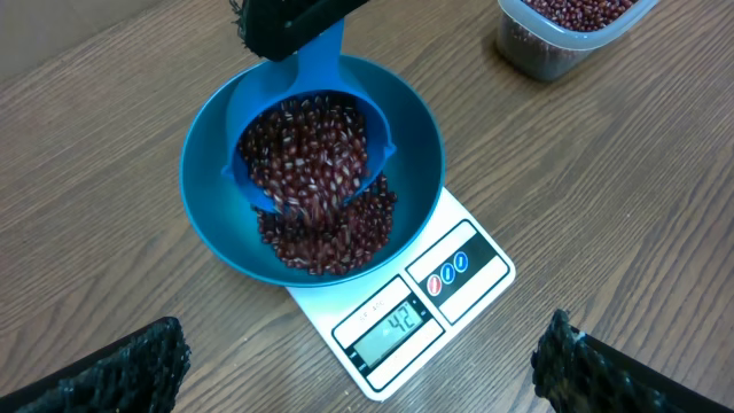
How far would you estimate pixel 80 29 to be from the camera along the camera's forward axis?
1.313 ft

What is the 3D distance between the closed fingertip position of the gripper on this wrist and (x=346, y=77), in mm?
112

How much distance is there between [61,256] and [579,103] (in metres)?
0.502

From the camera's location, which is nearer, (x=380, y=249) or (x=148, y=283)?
(x=380, y=249)

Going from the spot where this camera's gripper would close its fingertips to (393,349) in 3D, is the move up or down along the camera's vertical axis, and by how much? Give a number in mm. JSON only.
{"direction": "down", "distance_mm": 70}

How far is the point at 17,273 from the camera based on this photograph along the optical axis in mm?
306

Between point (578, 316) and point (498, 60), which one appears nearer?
point (578, 316)

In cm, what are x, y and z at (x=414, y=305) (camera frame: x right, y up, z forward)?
(3.5, -7.4, 28.2)

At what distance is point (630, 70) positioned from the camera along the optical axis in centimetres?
39.4

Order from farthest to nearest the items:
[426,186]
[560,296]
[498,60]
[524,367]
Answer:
1. [498,60]
2. [560,296]
3. [524,367]
4. [426,186]

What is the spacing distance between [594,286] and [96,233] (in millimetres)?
426

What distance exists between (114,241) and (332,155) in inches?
9.38

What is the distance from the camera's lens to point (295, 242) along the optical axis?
10.37 inches

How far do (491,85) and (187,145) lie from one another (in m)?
0.297

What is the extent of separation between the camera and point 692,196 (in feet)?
1.112

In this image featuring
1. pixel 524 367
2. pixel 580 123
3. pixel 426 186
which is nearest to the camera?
pixel 426 186

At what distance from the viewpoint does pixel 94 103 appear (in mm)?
372

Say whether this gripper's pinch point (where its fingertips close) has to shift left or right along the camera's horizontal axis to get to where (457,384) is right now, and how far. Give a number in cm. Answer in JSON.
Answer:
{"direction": "right", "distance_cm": 6.7}

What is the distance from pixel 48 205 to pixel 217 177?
190mm

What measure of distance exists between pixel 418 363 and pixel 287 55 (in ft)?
0.737

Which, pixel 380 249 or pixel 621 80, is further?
pixel 621 80

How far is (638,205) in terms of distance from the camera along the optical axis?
33.5 cm

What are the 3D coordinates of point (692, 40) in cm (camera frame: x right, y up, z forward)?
(36.0, 18.5, 41.1)

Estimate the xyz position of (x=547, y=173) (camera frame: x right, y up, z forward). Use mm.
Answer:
(167, 31, 346)

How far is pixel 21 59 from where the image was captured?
0.385 metres

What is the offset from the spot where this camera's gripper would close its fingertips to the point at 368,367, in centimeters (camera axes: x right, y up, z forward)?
(0.1, -8.1, 17.1)

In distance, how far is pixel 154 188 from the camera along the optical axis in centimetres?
33.7
